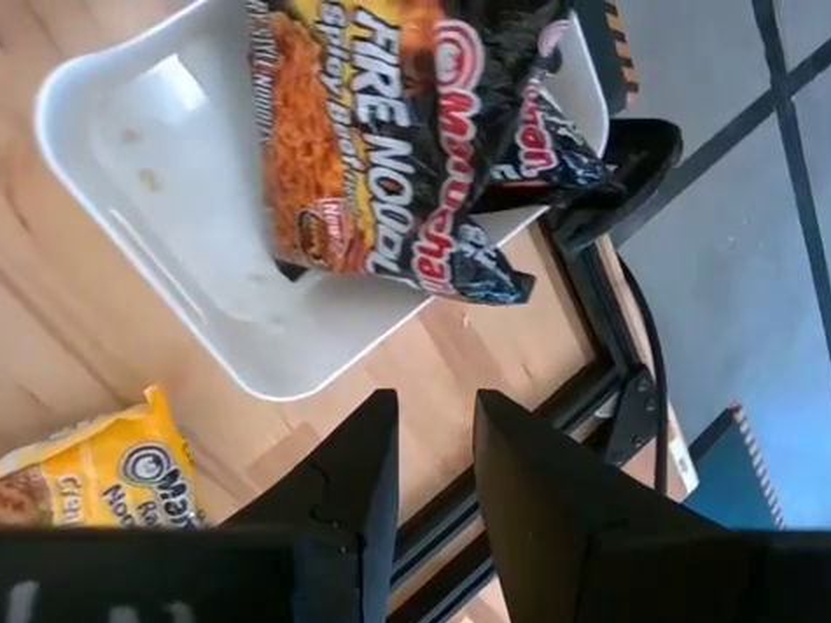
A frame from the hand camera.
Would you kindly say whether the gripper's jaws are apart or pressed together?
The gripper's jaws are apart, with a gap between them.
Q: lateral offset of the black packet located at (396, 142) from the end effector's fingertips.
Just about 0.7 centimeters to the left.
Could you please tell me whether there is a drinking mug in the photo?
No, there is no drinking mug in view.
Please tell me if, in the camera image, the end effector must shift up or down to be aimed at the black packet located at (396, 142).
The gripper should go up.
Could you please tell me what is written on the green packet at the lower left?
That packet is yellow, and its visible text includes "Noo".
